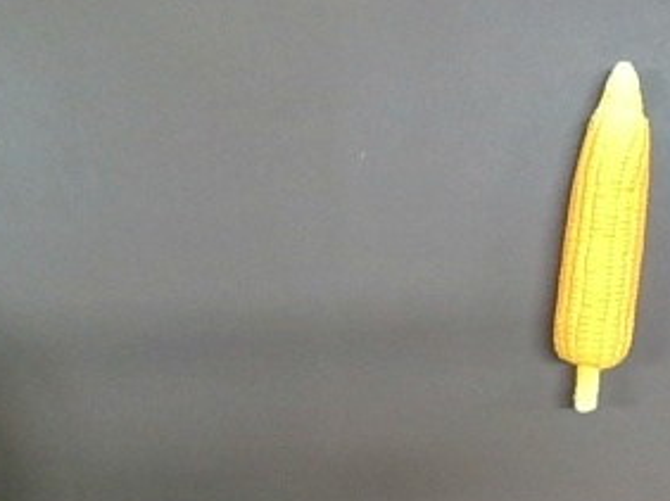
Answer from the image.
Q: how far away is the spot at pixel [41, 58] from the camera in this shot
Answer in metres.
A: 0.638
Q: Tell me the distance between the camera and the spot at pixel [412, 165]. Answer in metres.
A: 0.594
Q: For the log: distance between the spot at pixel [412, 165] and the spot at pixel [238, 200] in metres?
A: 0.114
Q: Depth reading at the spot at pixel [276, 236] in metres?
A: 0.614
Q: camera to the spot at pixel [592, 13] distance pls
Answer in metres.
A: 0.566
Q: Can you tell how far the spot at pixel [238, 200] is from the camera in metres?
A: 0.618
